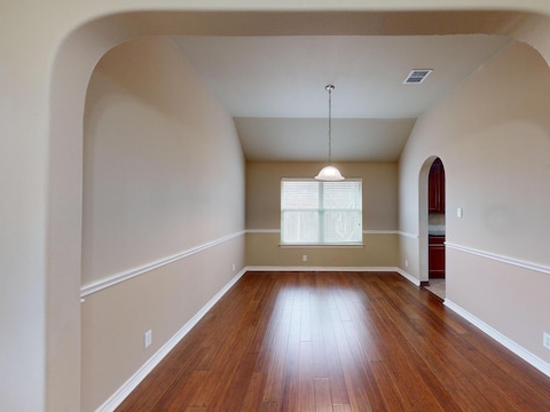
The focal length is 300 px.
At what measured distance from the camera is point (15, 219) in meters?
1.31

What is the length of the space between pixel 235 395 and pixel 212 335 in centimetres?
107

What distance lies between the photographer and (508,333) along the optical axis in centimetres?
256

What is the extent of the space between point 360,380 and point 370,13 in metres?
2.34

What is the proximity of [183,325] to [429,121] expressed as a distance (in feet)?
14.1

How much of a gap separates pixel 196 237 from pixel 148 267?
1063mm

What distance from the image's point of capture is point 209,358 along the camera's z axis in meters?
2.62

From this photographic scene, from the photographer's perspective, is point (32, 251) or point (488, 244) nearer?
point (32, 251)

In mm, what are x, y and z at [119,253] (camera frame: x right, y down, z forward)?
(-1008, 315, 2087)

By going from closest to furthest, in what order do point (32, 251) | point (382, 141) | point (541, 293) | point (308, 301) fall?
point (32, 251)
point (541, 293)
point (308, 301)
point (382, 141)

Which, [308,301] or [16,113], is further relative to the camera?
[308,301]

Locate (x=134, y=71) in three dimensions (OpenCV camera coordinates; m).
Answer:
(-0.99, -0.97, 2.26)

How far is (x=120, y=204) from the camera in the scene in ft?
6.91

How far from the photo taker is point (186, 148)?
3.20m

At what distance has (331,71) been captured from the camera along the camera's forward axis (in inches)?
126

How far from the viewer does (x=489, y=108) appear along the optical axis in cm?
280

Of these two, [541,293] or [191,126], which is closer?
[541,293]

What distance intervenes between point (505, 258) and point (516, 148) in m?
1.03

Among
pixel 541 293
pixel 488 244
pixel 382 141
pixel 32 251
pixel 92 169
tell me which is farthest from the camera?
pixel 382 141

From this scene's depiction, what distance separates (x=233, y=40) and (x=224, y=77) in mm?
836

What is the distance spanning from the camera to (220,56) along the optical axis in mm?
3005

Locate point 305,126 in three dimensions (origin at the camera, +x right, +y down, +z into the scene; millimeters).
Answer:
(571, -1420, 5270)

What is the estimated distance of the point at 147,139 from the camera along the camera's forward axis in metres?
2.44
